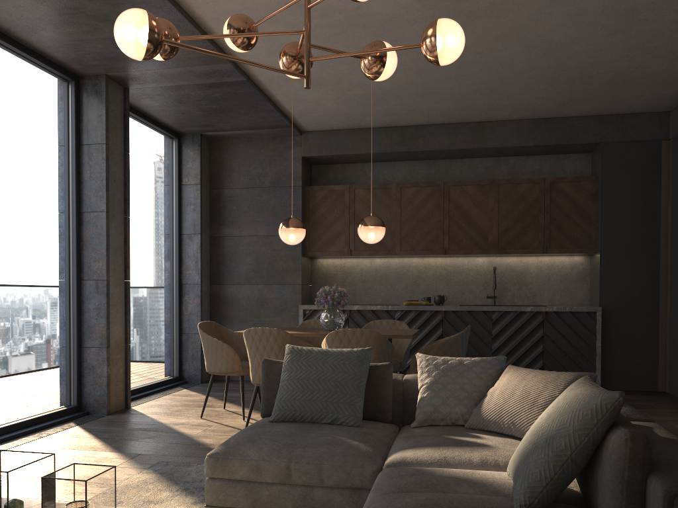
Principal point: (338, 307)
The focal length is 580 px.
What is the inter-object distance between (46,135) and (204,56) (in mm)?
1467

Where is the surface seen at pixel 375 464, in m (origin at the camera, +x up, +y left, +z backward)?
(-0.70, -0.16, -2.61)

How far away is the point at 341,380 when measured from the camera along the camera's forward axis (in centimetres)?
320

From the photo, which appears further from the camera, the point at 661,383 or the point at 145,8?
the point at 661,383

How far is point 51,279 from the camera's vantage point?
4905 millimetres

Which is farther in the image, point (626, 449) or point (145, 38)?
point (145, 38)

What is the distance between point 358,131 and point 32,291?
13.2ft

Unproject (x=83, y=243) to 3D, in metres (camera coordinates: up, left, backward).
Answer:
(0.57, 2.27, -5.19)

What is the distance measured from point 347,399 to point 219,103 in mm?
3969

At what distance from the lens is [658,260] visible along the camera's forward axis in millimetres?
6289

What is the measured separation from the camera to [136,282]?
6.19 metres

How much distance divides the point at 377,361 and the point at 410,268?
330 cm

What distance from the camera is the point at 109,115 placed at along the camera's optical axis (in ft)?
17.2

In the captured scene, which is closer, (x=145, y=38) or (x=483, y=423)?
(x=145, y=38)

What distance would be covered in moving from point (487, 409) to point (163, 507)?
169 cm

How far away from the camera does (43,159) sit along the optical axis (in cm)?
479

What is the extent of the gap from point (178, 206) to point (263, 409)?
4.24m

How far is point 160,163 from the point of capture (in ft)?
21.9

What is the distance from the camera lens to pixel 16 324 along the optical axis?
178 inches

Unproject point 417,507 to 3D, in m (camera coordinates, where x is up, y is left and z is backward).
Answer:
(-0.66, -0.26, -1.93)

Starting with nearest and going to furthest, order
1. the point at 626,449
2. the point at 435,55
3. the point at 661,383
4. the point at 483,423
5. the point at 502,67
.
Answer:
the point at 626,449
the point at 435,55
the point at 483,423
the point at 502,67
the point at 661,383

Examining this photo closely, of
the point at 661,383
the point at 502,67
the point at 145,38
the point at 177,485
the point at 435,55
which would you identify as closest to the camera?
the point at 145,38

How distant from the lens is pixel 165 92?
5.58m
